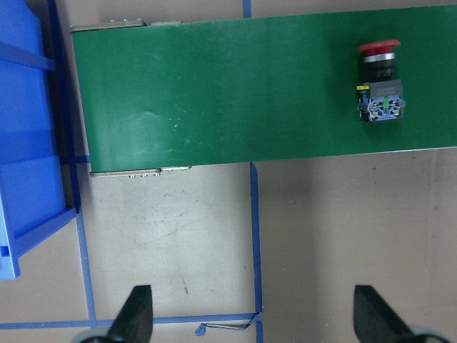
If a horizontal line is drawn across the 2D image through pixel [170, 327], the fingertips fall above it.
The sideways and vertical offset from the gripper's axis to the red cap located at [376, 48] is 13.2 centimetres right and 16.2 centimetres up.
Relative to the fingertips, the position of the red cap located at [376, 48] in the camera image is higher.
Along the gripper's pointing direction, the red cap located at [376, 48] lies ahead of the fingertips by 19.1 centimetres.
